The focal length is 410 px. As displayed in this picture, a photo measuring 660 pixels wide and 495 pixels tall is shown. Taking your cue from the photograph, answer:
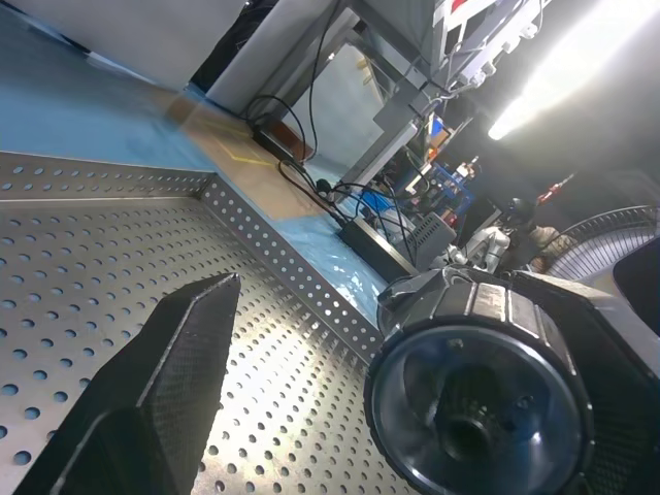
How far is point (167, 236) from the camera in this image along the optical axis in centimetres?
37.9

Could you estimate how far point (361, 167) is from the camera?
1034 mm

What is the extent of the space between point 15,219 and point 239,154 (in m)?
0.575

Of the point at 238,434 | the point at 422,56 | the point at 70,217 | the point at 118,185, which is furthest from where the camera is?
the point at 422,56

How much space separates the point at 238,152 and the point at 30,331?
25.46 inches

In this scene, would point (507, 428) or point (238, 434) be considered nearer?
point (507, 428)

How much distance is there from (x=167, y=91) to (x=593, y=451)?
852 mm

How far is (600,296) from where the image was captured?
0.073 metres

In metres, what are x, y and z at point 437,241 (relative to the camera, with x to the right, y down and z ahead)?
(0.331, -0.023, 1.236)

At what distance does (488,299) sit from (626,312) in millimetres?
23

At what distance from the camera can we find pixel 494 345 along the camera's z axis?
7.0cm

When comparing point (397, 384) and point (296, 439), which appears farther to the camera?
point (296, 439)

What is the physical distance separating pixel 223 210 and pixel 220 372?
1.422 ft

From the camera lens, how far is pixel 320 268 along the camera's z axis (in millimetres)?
621

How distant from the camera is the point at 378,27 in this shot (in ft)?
3.150

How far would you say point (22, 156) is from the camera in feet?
0.849

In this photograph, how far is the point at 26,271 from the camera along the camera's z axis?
234 mm

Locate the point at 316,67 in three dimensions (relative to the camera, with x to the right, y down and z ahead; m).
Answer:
(-0.036, -0.513, 1.138)

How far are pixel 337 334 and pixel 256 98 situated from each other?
0.803 m

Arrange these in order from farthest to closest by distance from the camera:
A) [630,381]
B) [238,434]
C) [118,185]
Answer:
[118,185] > [238,434] > [630,381]

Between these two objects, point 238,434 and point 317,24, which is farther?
point 317,24

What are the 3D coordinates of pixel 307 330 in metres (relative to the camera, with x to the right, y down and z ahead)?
(-0.022, 0.087, 0.435)

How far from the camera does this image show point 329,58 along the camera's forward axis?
1167 mm
